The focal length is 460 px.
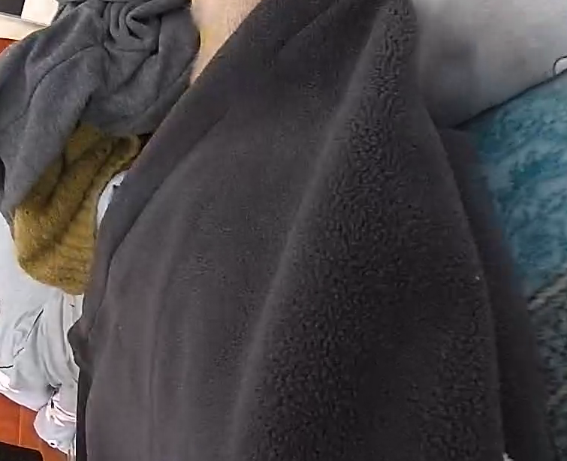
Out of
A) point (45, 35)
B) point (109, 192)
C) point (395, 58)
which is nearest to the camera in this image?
point (395, 58)

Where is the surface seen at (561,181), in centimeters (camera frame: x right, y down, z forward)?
(7.2, -1.7, 10.7)

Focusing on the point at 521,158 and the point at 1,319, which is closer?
the point at 521,158

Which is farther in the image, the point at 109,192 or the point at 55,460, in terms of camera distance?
the point at 55,460

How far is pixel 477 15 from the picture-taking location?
0.118m

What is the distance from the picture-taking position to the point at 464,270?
0.272ft

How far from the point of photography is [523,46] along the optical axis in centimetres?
11.5

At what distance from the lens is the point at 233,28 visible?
0.599ft

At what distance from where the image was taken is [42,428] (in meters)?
0.754

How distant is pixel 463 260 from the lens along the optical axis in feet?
0.275

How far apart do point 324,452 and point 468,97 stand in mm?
114

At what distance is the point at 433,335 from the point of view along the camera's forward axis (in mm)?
77

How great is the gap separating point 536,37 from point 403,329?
96mm

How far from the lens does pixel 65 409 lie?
2.126 ft

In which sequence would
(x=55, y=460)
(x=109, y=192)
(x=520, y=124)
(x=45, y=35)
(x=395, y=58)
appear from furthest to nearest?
(x=55, y=460) > (x=109, y=192) > (x=45, y=35) > (x=520, y=124) > (x=395, y=58)

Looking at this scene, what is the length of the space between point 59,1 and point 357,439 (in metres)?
0.313

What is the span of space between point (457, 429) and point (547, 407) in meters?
0.044

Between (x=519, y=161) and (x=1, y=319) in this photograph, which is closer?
(x=519, y=161)

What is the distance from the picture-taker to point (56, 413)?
67.1cm

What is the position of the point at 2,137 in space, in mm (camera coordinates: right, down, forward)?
(-167, -65, 237)

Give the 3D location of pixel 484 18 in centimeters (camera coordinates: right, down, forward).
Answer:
(5.5, -6.6, 11.8)

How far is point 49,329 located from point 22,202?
334 millimetres

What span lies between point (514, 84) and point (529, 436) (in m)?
0.102
